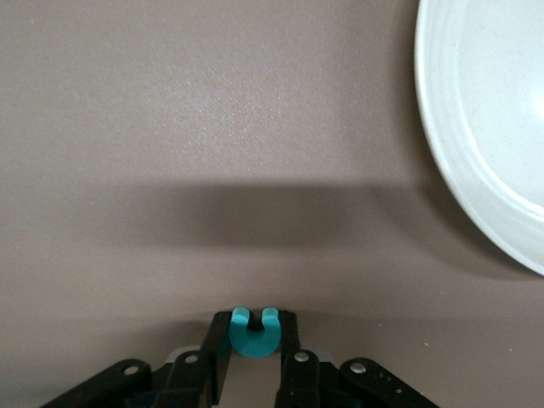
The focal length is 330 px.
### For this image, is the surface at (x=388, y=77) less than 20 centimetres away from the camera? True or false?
True

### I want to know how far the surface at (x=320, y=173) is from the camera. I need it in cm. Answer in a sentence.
Measured from the camera, the surface at (x=320, y=173) is 15.1 centimetres away.

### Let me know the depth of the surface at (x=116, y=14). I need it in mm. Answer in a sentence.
Relative to the camera, the surface at (x=116, y=14) sits at a depth of 138 millimetres.

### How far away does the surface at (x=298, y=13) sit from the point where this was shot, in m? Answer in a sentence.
The depth of the surface at (x=298, y=13) is 0.141 metres.

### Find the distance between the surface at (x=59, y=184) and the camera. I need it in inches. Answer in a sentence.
From the lens, the surface at (x=59, y=184) is about 5.8 inches away.

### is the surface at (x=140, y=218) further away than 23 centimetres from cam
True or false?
False

